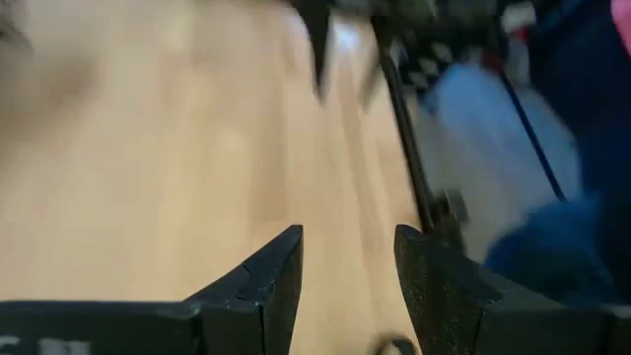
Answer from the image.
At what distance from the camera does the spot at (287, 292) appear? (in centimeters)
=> Approx. 7.9 cm
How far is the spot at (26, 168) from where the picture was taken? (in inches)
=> Approx. 12.7 in
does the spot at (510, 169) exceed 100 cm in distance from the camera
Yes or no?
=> Yes
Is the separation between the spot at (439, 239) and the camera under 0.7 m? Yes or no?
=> Yes
